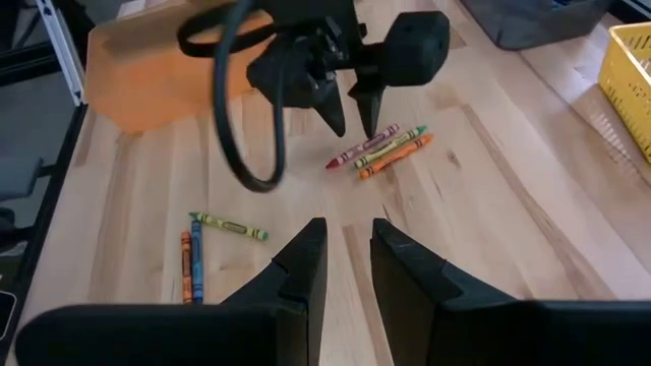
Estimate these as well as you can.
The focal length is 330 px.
Rotate this picture by 180°. Which side is the red crayon located at x=358, y=148 on relative to the shorter yellow-green crayon located at x=258, y=234, left or right?
Answer: left
Pushing the shorter yellow-green crayon located at x=258, y=234 over toward the red crayon located at x=358, y=148: right or left, camera view?
Answer: right
